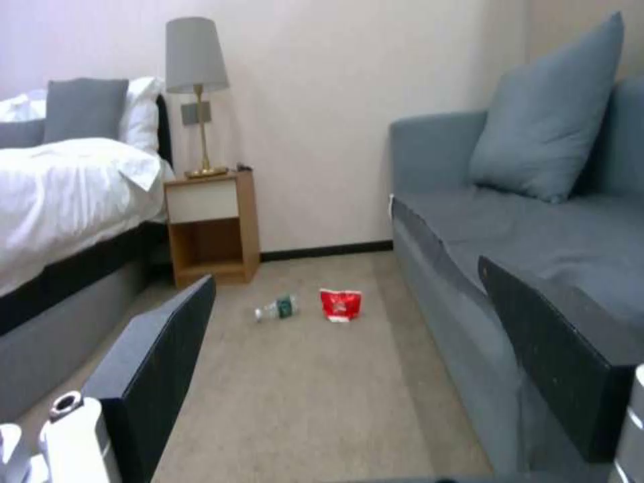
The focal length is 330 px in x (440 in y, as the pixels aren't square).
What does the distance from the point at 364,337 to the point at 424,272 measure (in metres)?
0.29

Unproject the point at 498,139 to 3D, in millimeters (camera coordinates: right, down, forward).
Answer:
(763, -318, 1414)

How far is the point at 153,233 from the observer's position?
1688mm

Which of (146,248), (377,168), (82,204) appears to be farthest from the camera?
(377,168)

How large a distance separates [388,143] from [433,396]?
1.29 m

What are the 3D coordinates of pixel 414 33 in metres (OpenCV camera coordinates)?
(0.520, -0.849, 1.818)

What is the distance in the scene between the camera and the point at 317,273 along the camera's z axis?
5.827 ft

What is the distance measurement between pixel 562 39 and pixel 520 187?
71.8cm

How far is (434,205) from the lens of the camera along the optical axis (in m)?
1.21

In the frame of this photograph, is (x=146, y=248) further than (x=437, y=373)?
Yes

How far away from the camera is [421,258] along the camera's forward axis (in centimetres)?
102.8

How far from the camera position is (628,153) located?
3.422ft

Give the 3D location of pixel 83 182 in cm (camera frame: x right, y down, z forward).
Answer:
(-86.3, -15.0, 119.3)

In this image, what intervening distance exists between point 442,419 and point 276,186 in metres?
1.44

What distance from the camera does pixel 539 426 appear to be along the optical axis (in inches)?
18.17

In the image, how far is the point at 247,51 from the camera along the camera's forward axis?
188.0 centimetres

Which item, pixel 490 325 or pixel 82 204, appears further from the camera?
pixel 82 204

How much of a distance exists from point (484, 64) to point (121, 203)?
6.246ft

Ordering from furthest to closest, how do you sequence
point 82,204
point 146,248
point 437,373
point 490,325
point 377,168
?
1. point 377,168
2. point 146,248
3. point 82,204
4. point 437,373
5. point 490,325

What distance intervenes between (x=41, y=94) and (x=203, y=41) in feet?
3.38

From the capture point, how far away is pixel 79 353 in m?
1.16

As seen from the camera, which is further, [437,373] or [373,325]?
[373,325]

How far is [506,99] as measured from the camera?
4.803 feet
